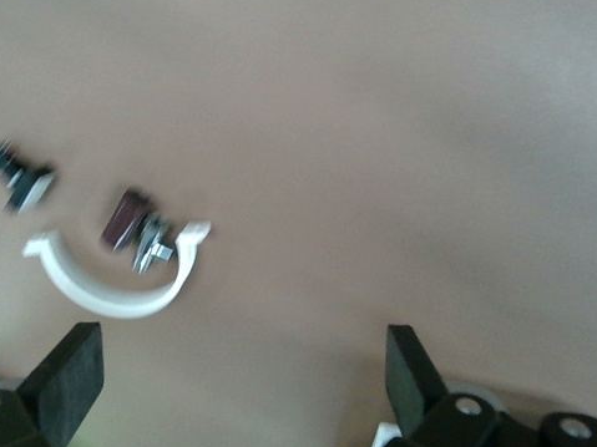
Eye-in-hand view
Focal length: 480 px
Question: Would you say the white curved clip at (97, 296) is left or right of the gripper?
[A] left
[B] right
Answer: [A]

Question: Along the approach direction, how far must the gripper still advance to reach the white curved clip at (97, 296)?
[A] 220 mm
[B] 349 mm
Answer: [B]

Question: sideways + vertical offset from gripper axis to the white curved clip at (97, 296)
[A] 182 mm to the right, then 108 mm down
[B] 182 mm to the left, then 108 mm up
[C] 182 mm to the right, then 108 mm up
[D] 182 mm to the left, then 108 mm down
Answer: [D]

